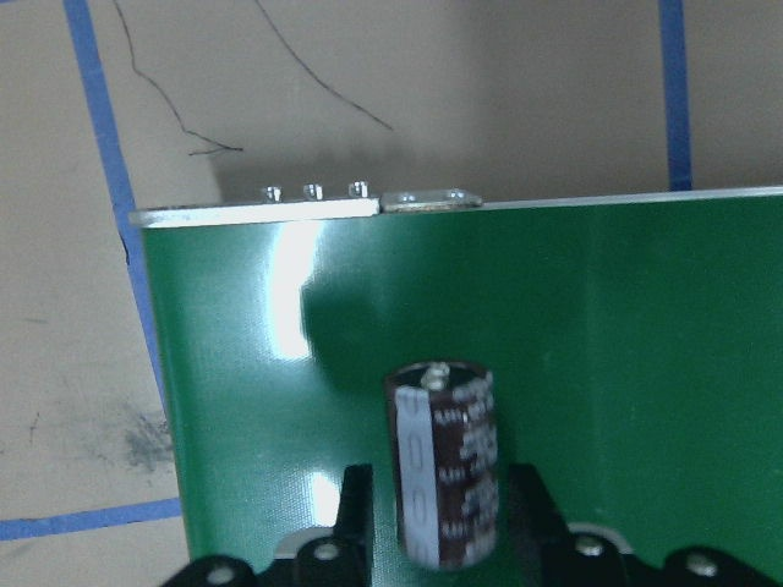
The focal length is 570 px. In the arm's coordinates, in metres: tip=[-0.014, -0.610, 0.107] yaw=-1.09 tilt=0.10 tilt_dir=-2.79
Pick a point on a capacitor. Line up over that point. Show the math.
Capacitor: at (438, 400)
Going straight down, the gripper lands at: (438, 498)
Offset right in the picture ≈ 0.000 m
Offset up in the picture ≈ 0.030 m
Picture right, in the arm's axes = (cos(yaw), sin(yaw)) = (cos(-1.09), sin(-1.09)) = (0.462, -0.887)
Picture up, in the arm's axes = (-sin(yaw), cos(yaw)) = (0.887, 0.462)
Move = offset right · picture right + offset up · picture up = 0.000 · (0.462, -0.887) + 0.030 · (0.887, 0.462) = (0.027, 0.014) m
Goal = tip + move = (-0.014, -0.610) + (0.027, 0.014) = (0.013, -0.596) m
Length of the move = √(0.027² + 0.014²) = 0.030 m
Lined up already (within 0.02 m)? 0.030 ≥ 0.02, so no
